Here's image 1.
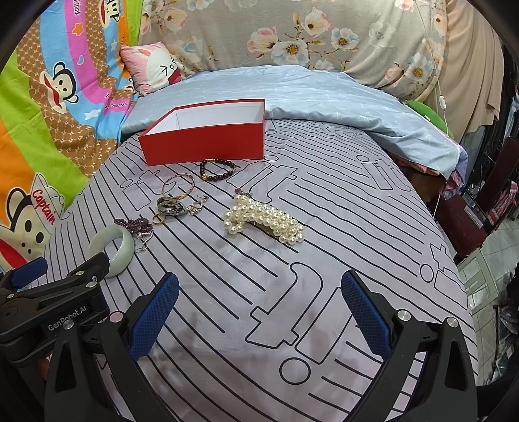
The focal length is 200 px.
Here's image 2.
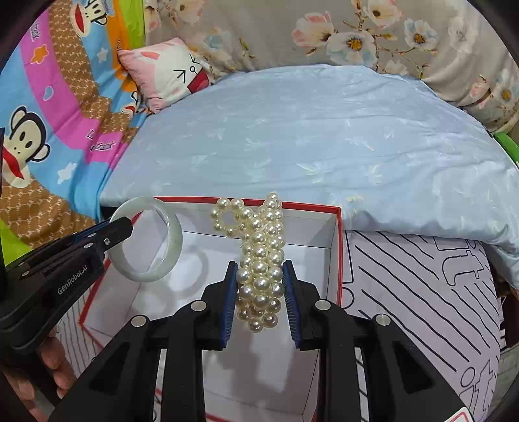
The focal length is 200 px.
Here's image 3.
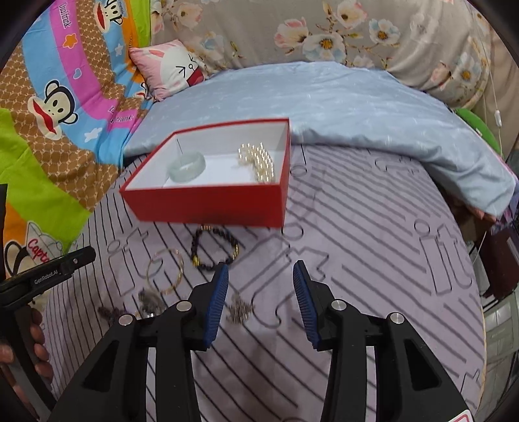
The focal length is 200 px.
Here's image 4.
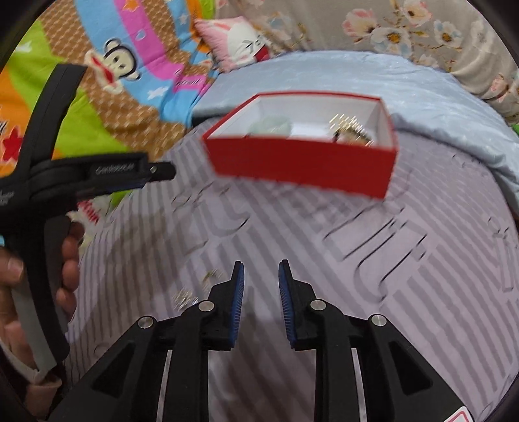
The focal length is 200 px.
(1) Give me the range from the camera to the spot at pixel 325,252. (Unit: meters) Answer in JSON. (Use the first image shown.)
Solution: {"result_m": 0.209}
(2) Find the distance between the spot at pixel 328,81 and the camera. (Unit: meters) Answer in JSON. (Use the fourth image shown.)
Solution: {"result_m": 0.412}
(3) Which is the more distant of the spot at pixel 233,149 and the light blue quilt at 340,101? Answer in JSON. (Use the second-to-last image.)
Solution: {"result": "light blue quilt at 340,101"}
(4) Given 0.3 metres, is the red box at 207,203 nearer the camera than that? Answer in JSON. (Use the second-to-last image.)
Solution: {"result": true}
